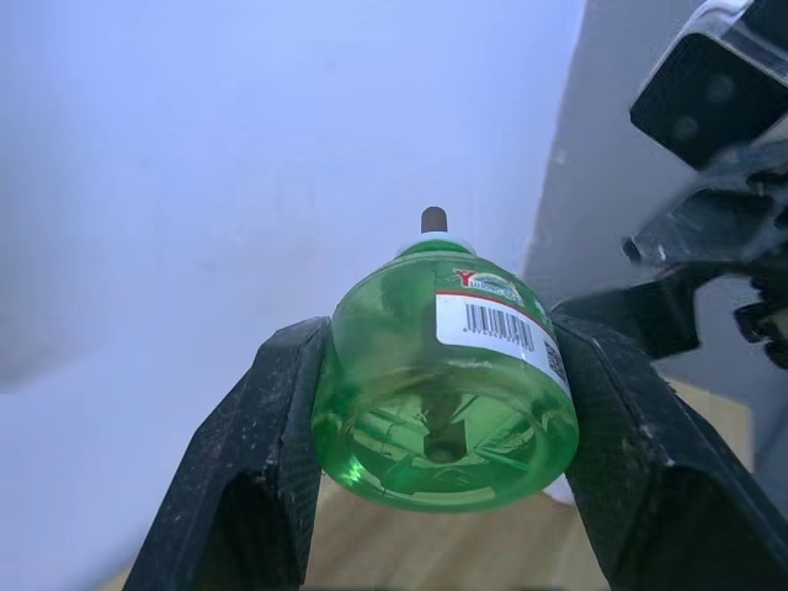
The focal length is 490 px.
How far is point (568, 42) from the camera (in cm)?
62.3
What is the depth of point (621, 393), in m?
0.068
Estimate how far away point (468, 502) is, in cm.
8.6
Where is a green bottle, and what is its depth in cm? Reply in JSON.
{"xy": [447, 377], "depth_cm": 6.8}
